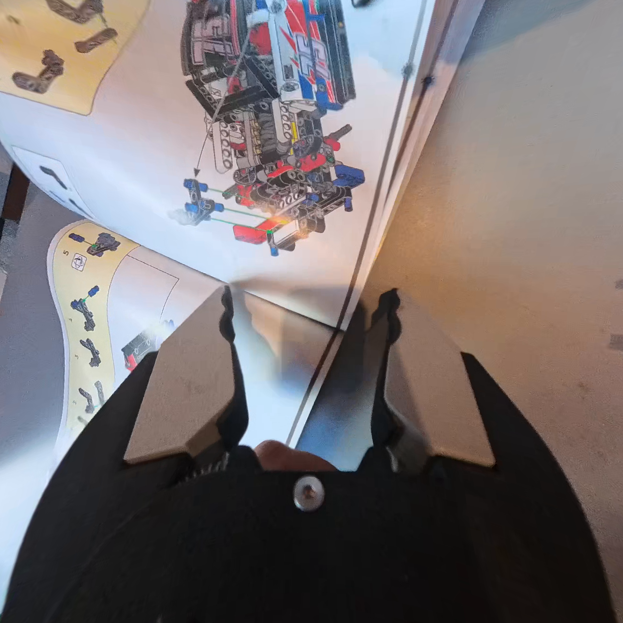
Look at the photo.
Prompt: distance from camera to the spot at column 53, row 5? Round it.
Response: The camera is 13 cm from the spot at column 53, row 5.

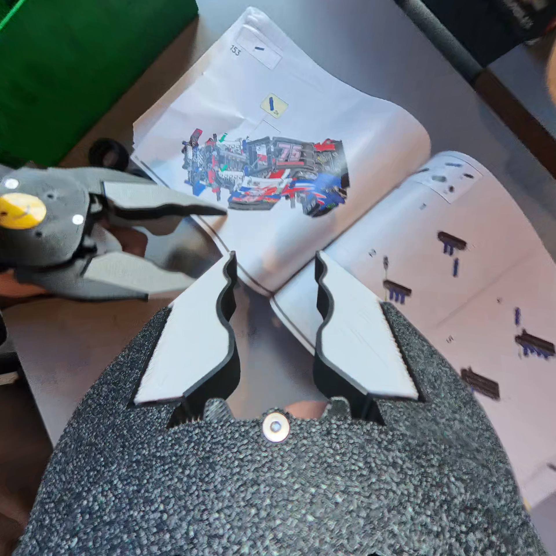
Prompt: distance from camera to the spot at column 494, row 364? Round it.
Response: The camera is 20 cm from the spot at column 494, row 364.

